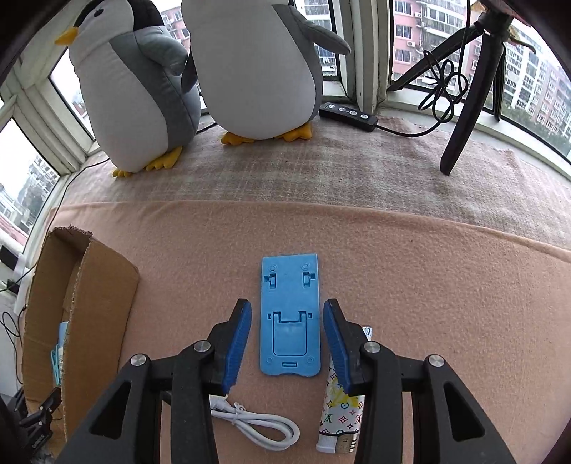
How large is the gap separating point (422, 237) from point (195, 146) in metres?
0.28

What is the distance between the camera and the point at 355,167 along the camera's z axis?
183 mm

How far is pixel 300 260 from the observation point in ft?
0.47

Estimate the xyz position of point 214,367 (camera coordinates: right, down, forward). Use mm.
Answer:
(-26, 43, 68)

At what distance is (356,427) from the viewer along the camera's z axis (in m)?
0.09

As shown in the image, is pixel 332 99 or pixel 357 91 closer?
pixel 357 91

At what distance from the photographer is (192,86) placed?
7.38 inches

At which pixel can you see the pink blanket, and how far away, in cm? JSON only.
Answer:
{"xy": [428, 286], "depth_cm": 12.6}

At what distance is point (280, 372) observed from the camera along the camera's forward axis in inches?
4.65

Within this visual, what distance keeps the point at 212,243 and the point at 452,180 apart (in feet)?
0.75

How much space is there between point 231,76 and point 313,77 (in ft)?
0.25

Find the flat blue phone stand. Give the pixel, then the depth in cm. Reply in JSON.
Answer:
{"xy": [290, 319], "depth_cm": 13.0}

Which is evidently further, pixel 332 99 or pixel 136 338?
pixel 332 99

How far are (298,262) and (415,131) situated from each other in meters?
0.20

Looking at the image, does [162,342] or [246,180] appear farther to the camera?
[246,180]

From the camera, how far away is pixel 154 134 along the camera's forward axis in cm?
20.5

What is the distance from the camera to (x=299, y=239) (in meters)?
0.16

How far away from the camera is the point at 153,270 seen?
0.17 m

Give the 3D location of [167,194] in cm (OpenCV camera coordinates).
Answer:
(-13.2, -5.9, 21.5)
